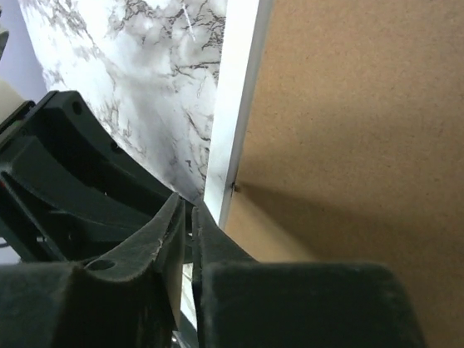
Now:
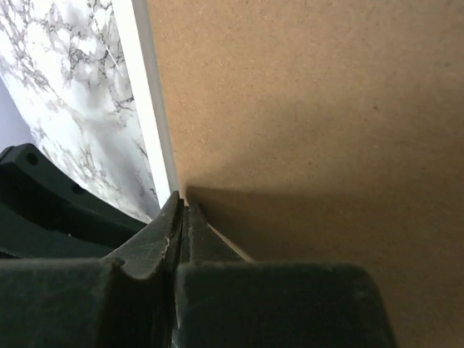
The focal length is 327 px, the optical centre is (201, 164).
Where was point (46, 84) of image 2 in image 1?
[82, 28]
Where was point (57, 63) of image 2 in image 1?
[107, 10]
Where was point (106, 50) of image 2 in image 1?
[182, 9]
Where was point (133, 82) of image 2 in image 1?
[225, 52]
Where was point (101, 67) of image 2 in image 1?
[167, 25]
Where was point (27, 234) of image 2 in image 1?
[68, 185]
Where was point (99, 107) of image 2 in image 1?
[148, 66]
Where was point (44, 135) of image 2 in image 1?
[60, 80]
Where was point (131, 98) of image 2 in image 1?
[198, 66]
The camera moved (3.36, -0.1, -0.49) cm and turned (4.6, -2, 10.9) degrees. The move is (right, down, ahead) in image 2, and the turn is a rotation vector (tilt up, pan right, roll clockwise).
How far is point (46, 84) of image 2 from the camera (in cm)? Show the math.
In image 1: (82, 28)
Lens distortion: small
With the camera's turn undone = (82, 28) rotated by (-4.6, 2, -10.9) degrees = (78, 82)
Disparity in x = 78 - 46 = 32 px
Pixels from centre = 78 - 201 = -123 px
Depth = (focal length * move right - pixels from centre * move ahead) / disparity = (327 * 3.36 - (-123) * (-0.49)) / 32 = (1098.72 - 60.27) / 32 = 1038.45 / 32 = 32.5 cm
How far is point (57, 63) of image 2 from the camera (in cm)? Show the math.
In image 1: (107, 10)
Lens distortion: small
With the camera's turn undone = (107, 10) rotated by (-4.6, 2, -10.9) degrees = (98, 61)
Disparity in x = 98 - 57 = 41 px
Pixels from centre = 98 - 201 = -103 px
Depth = (focal length * move right - pixels from centre * move ahead) / disparity = (327 * 3.36 - (-103) * (-0.49)) / 41 = (1098.72 - 50.47) / 41 = 1048.25 / 41 = 25.6 cm
